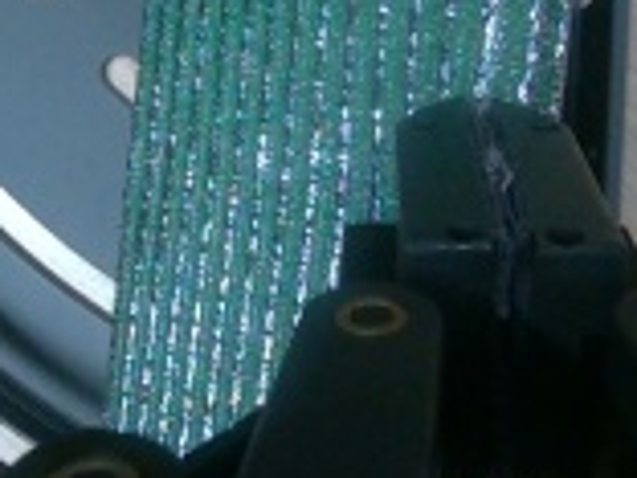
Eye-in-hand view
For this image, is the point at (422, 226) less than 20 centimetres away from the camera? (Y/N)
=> Y
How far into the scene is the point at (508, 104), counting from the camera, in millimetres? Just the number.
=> 112
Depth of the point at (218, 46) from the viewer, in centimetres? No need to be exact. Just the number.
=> 16
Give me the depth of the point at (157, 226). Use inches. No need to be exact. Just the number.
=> 7
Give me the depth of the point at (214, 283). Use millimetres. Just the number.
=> 158
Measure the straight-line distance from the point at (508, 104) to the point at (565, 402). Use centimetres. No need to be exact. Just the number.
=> 4
